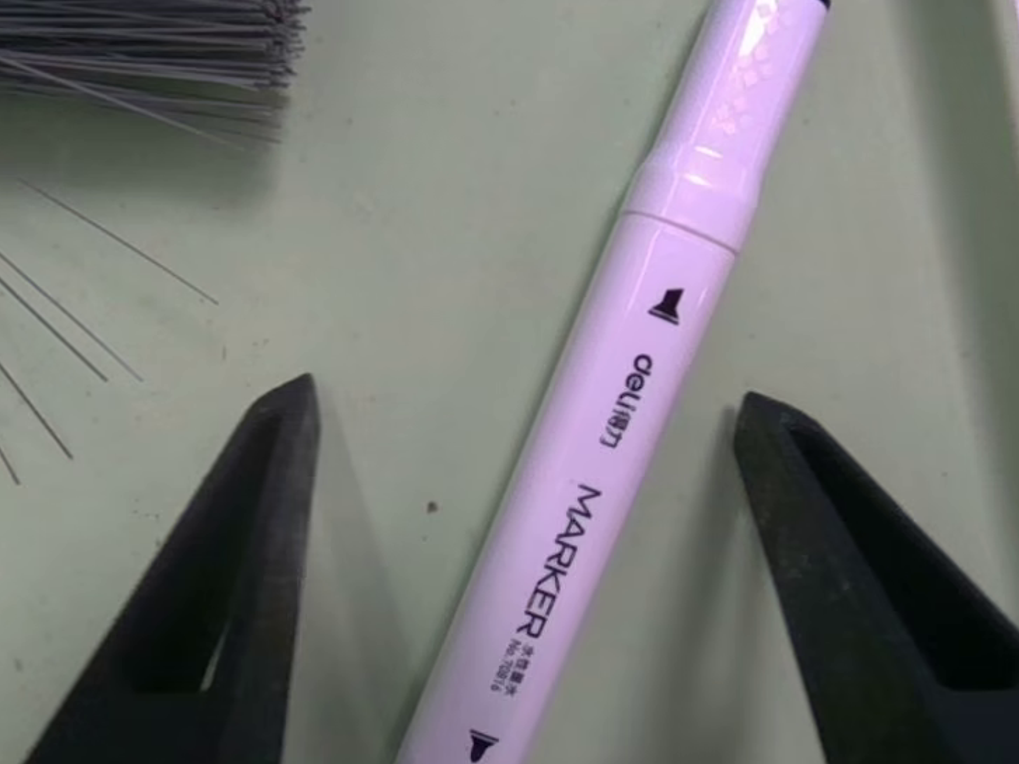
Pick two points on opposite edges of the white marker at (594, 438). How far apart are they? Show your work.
Real size ≈ 1.5 cm
Edges: (540, 415), (647, 460)
Size in the image = √((647 - 540)² + (460 - 415)²) = 116 px
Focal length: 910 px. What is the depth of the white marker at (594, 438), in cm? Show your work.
Distance = focal length · real size / size in the image = 910 · 1.5 / 116 = 11.8 cm
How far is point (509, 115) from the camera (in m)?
0.12
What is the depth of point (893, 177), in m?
0.12
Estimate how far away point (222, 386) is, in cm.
12.7
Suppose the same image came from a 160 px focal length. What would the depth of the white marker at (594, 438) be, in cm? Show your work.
Distance = focal length · real size / size in the image = 160 · 1.5 / 116 = 2.1 cm
